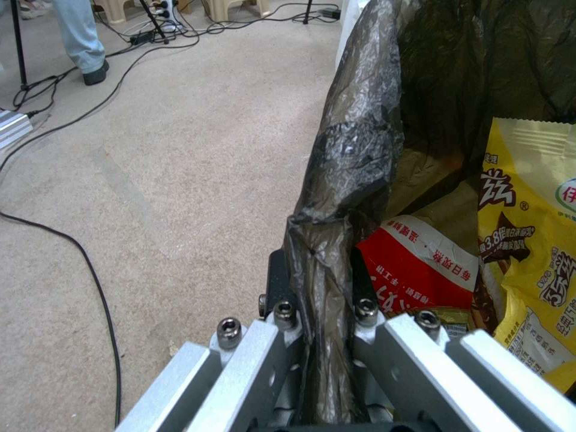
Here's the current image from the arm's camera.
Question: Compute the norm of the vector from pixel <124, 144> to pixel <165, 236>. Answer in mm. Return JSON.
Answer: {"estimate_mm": 414}

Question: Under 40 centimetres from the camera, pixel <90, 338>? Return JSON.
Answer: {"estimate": false}

